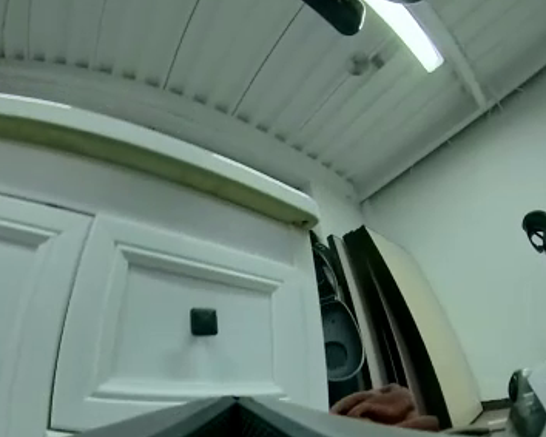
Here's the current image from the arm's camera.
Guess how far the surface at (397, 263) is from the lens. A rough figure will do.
About 2.0 meters

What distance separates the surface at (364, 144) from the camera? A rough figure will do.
About 2.7 meters

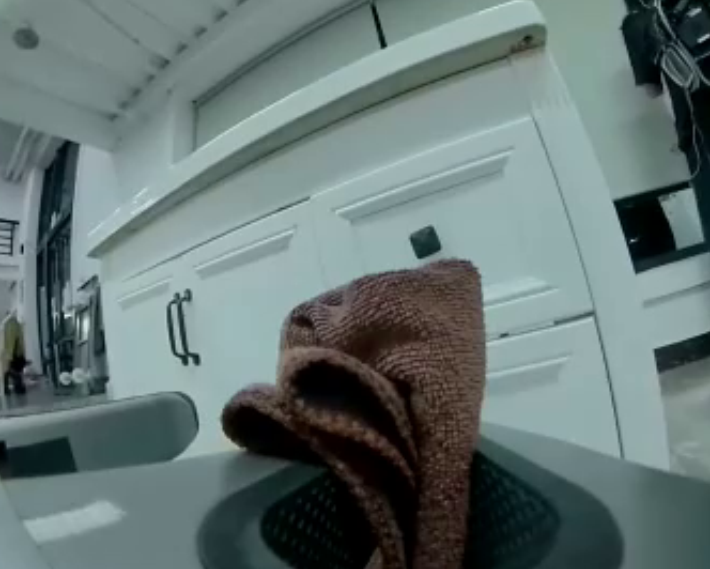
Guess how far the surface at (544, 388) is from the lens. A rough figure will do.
About 0.3 meters

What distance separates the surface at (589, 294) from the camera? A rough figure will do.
About 0.3 meters

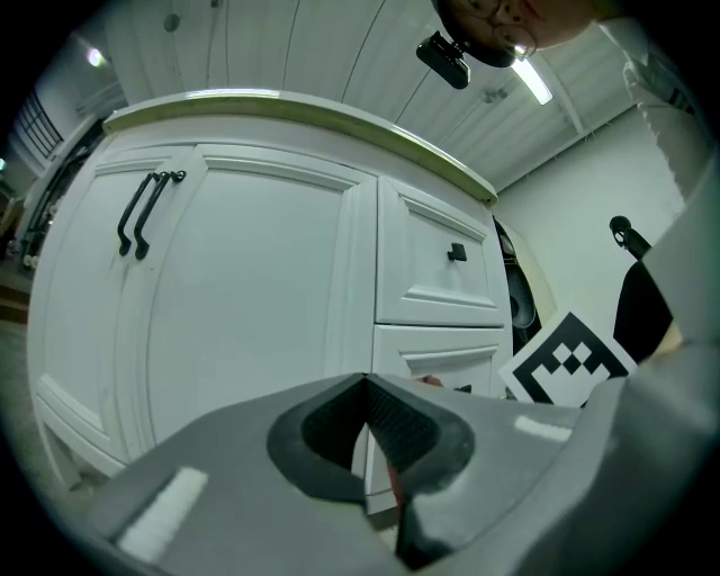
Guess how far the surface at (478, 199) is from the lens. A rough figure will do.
About 0.4 meters

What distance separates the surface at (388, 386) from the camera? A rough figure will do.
About 0.1 meters

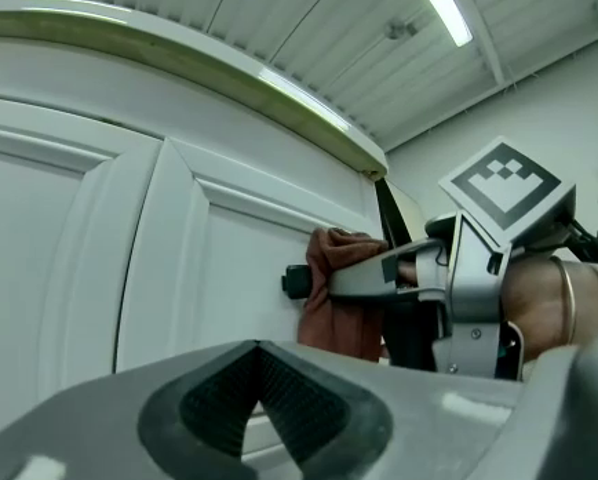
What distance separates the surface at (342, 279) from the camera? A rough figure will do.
About 0.2 meters

